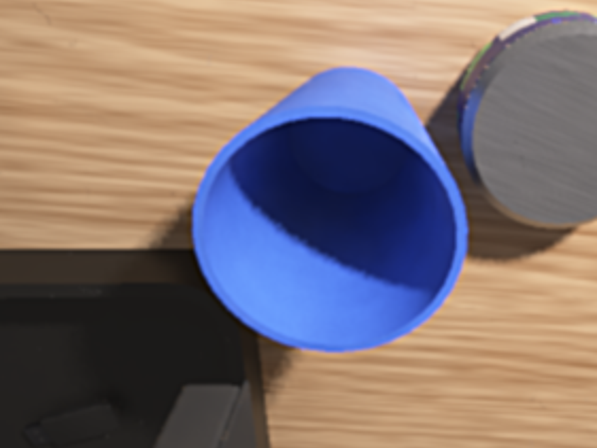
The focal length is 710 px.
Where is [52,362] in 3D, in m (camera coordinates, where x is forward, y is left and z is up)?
(0.385, 0.123, -0.072)

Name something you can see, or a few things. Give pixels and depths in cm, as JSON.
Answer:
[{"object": "can", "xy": [564, 119], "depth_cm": 26.6}, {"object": "cup", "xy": [332, 217], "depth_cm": 30.5}]

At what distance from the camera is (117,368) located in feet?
1.252

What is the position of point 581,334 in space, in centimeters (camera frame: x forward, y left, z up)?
(34.4, -14.5, -5.7)

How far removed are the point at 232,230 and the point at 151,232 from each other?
0.111 meters

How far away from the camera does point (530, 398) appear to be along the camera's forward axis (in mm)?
364

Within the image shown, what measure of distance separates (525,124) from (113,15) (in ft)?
0.564

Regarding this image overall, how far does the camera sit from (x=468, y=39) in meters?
0.292

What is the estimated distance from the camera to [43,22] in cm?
31.4

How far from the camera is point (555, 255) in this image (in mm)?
328

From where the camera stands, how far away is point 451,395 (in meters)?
0.369

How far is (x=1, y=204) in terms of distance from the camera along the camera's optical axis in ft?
1.157

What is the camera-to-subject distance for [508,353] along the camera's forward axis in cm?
35.4
